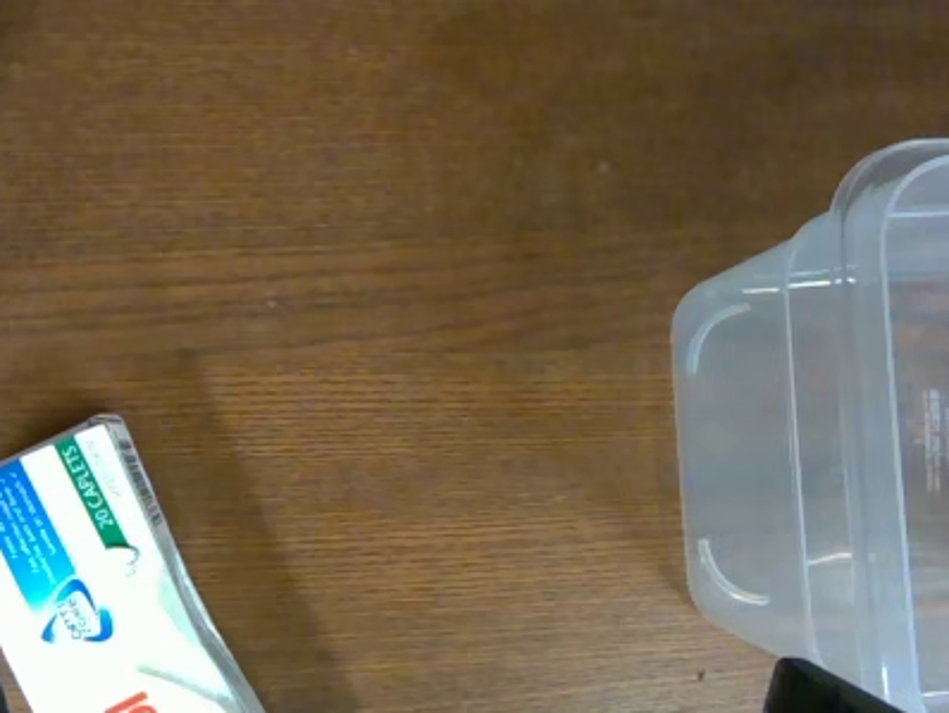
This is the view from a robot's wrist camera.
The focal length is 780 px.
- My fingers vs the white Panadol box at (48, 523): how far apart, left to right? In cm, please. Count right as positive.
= -8.5
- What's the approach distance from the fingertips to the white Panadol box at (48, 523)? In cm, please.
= 9.0
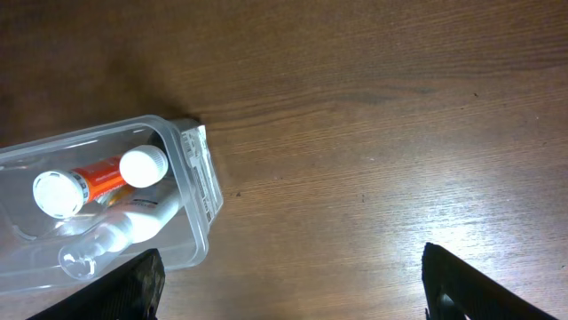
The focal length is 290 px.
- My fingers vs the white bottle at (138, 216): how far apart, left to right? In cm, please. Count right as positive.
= -12.1
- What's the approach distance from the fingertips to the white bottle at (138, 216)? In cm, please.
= 12.7
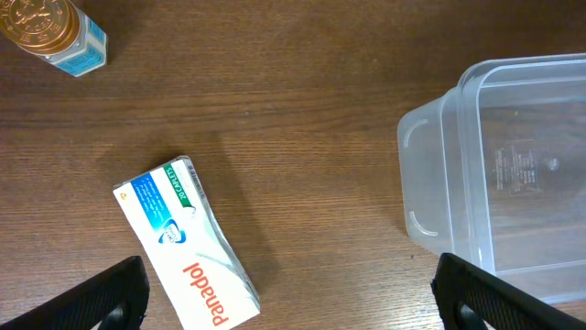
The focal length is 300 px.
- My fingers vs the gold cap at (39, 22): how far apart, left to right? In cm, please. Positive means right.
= -14.5
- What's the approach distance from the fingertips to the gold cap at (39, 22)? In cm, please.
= 11.7
